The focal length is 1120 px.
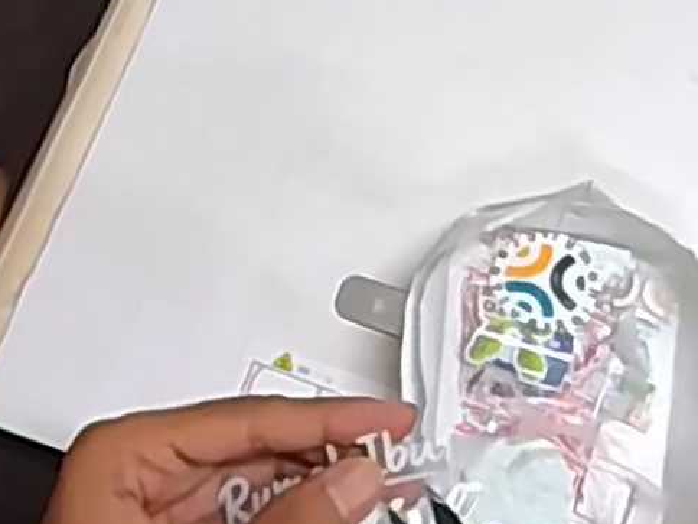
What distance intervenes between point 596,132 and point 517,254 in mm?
87

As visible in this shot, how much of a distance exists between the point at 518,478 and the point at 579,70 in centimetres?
22.4

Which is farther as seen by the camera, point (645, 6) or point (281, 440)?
point (645, 6)

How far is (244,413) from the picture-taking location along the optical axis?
0.339m

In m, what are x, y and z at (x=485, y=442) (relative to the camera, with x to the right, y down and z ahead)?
(0.066, 0.086, 0.546)

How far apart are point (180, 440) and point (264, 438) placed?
25 millimetres

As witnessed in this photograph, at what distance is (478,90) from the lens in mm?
609

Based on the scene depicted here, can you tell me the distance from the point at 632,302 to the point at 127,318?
0.259 metres

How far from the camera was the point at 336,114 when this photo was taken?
23.71 inches

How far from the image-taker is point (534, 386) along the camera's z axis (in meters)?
0.559

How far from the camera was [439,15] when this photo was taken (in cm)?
61.9

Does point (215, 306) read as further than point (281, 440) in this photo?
Yes

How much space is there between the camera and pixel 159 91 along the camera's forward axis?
604mm

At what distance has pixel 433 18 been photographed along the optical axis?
61.8 centimetres

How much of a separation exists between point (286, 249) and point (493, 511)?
16.8cm

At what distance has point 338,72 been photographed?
60.8 cm

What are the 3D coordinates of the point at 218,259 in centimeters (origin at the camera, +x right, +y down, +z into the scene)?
(-6.8, -0.2, 58.6)

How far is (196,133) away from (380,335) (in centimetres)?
14.6

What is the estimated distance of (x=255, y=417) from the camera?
1.109 ft

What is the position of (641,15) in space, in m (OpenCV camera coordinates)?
(0.165, -0.139, 0.623)
